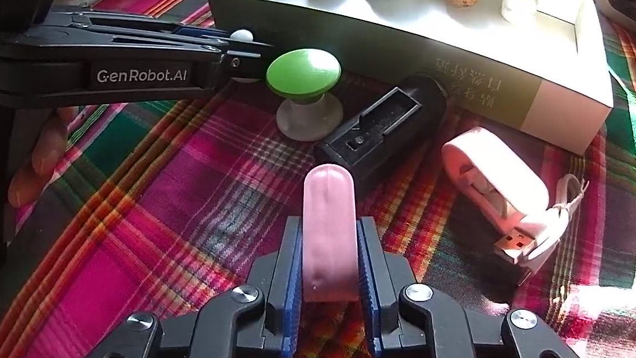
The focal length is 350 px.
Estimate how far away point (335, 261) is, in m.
0.10
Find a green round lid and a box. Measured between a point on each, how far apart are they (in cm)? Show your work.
Green round lid: at (308, 71), depth ≈ 14.8 cm
Box: at (538, 79), depth ≈ 12.7 cm
Difference in the image plane ≈ 10.0 cm
Depth difference = 14.8 − 12.7 = 2.1 cm
Straight-line distance = √(difference in the image plane² + depth difference²) = √(10.0² + 2.1²) = 10.2 cm
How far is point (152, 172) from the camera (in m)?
0.16
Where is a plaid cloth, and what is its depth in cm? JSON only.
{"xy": [165, 198], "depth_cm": 14.7}
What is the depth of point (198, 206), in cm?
14.4
